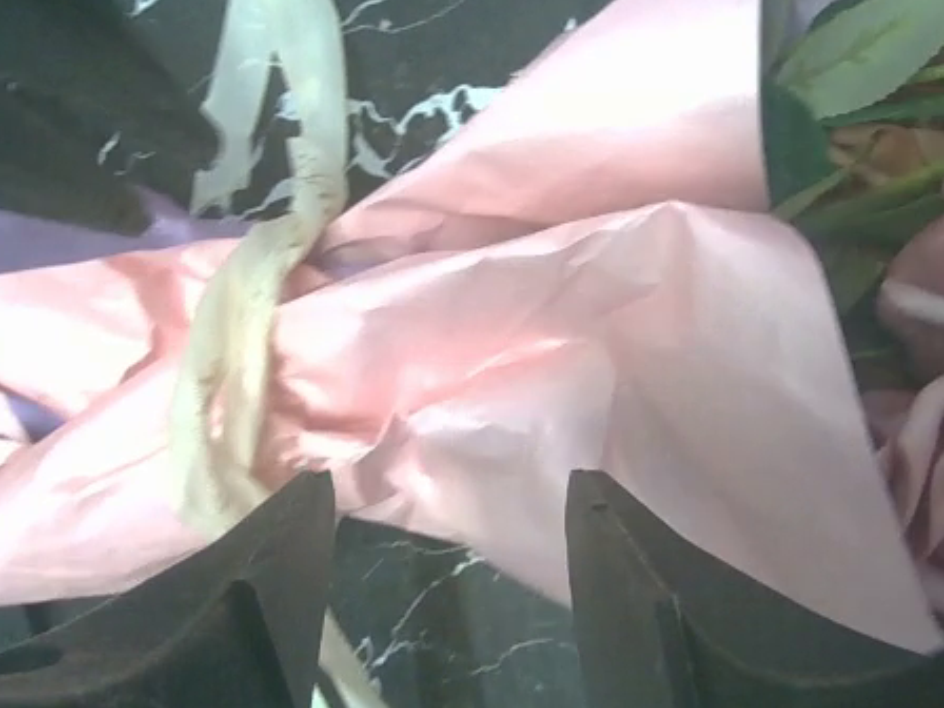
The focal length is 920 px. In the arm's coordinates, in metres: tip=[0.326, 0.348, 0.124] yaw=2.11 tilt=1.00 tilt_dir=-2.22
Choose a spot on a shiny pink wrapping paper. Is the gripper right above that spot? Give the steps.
Shiny pink wrapping paper: pixel (580, 321)
Spot straight below the gripper: (653, 451)
Offset right in the image ≈ 0.005 m (measured in the arm's xy plane; from this camera angle, the point appears left of the landing spot)
Offset up in the image ≈ 0.030 m
Image right, in the arm's axes = (cos(yaw), sin(yaw)) = (cos(2.11), sin(2.11)) = (-0.513, 0.858)
Image up, in the arm's axes = (-sin(yaw), cos(yaw)) = (-0.858, -0.513)
Move = offset right × image right + offset up × image up = 0.005 × (-0.513, 0.858) + 0.030 × (-0.858, -0.513) = (-0.028, -0.011) m
Goal = tip + move = (0.326, 0.348) + (-0.028, -0.011) = (0.298, 0.337) m
Length of the move = √((-0.028)² + (-0.011)²) = 0.030 m
Lined up (within 0.02 m)? 0.030 ≥ 0.02, so no
